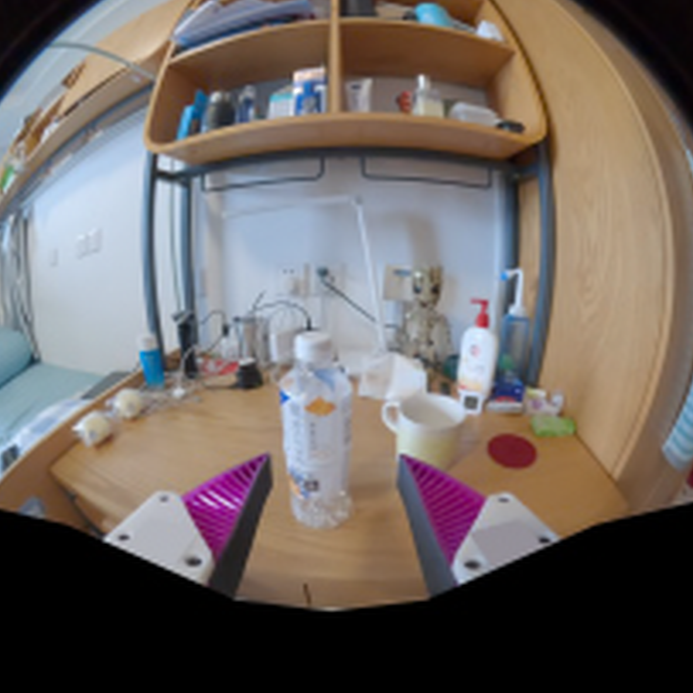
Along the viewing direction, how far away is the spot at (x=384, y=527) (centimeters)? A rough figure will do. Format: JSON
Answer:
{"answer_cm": 28}
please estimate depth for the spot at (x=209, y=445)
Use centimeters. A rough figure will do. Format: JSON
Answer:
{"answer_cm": 41}
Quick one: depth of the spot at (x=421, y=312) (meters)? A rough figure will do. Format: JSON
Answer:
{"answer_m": 0.59}
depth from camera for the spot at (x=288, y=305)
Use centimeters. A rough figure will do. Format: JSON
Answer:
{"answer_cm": 75}
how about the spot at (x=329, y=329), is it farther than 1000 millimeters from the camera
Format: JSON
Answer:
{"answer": false}
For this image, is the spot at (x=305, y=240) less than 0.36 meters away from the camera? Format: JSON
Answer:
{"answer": false}
